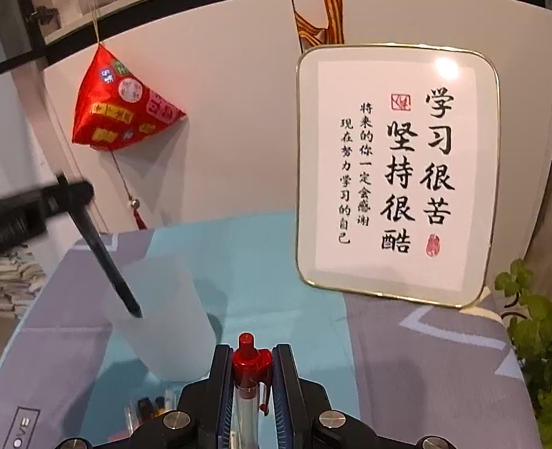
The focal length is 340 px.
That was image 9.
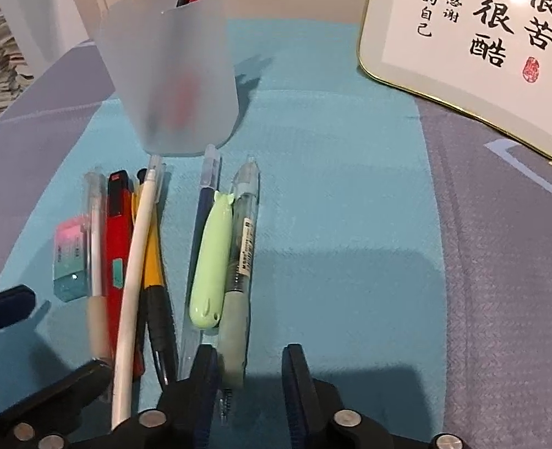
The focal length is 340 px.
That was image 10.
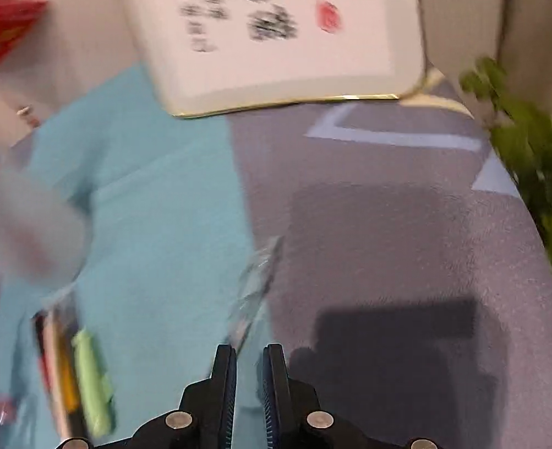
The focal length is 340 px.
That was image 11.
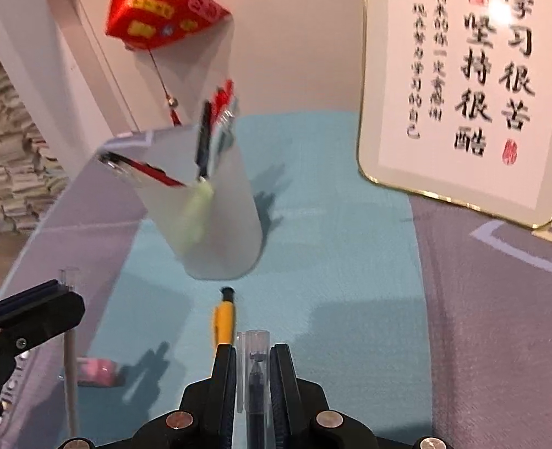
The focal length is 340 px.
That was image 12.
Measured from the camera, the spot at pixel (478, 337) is 7.4 inches away.
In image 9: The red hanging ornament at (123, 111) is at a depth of 19.2 inches.
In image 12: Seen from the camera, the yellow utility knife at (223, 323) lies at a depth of 8.7 inches.
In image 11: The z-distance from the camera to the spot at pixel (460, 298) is 5.5 inches.
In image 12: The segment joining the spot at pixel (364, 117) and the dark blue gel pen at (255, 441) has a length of 10.4 inches.
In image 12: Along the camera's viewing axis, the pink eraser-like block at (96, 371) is 8.0 inches out.
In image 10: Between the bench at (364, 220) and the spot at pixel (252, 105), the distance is 4.8 inches.
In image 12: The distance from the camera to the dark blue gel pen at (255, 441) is 4.1 inches.
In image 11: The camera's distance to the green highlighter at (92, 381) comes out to 6.2 inches.
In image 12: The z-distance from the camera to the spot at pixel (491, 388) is 6.4 inches.
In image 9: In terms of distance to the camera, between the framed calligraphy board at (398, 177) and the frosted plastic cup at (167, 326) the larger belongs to the framed calligraphy board.
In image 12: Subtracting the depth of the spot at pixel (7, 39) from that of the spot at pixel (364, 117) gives -8.0 inches.
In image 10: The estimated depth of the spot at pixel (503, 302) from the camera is 5.4 inches.
